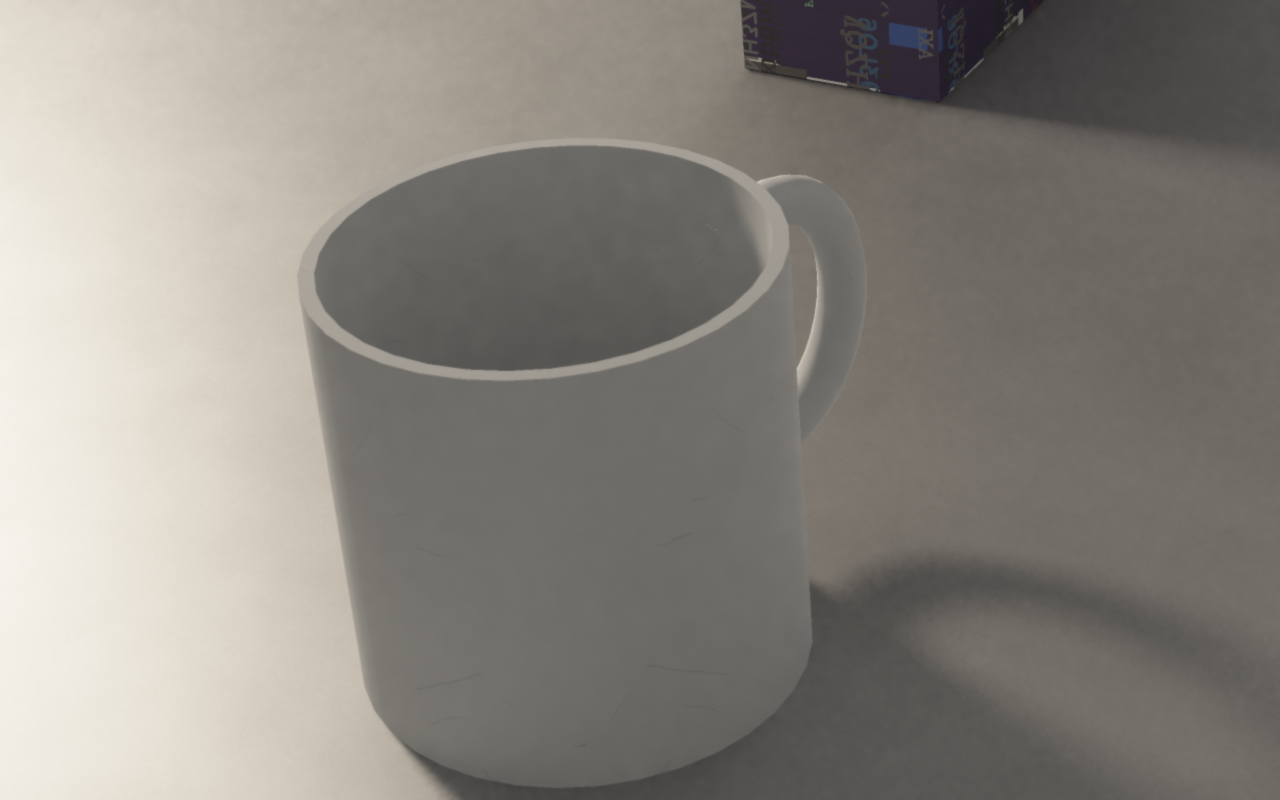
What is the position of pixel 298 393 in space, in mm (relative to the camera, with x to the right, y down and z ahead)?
(-77, -1, 622)

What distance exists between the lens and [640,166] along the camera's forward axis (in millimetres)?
522

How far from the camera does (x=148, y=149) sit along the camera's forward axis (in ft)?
2.410

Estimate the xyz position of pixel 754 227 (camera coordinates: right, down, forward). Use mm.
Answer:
(21, -32, 504)

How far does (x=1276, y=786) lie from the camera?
0.483 metres

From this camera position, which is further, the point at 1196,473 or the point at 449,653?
the point at 1196,473

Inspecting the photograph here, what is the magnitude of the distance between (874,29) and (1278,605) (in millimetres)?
242

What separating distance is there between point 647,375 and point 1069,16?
0.340m

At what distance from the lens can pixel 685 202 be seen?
0.520 m

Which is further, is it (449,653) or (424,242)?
(424,242)

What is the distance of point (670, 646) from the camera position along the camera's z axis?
19.12 inches

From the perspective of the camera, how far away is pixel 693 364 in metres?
0.460

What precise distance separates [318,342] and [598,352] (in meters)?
0.086

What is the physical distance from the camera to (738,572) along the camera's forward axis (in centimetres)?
48.8

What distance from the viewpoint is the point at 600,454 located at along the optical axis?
0.461 m

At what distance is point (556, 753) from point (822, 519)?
0.095 m

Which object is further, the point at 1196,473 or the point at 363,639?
the point at 1196,473

